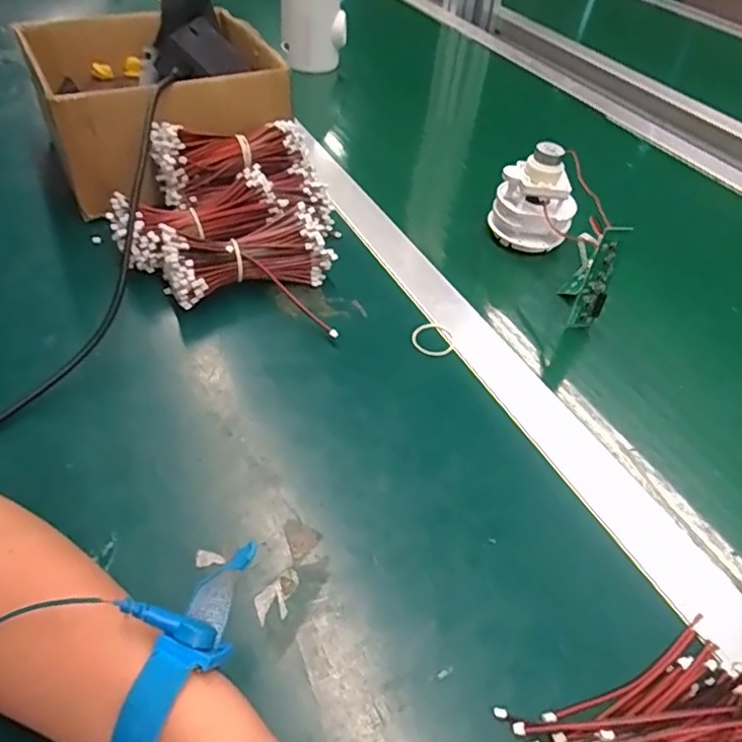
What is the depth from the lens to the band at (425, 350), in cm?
44.1
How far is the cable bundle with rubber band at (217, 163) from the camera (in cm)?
49.6
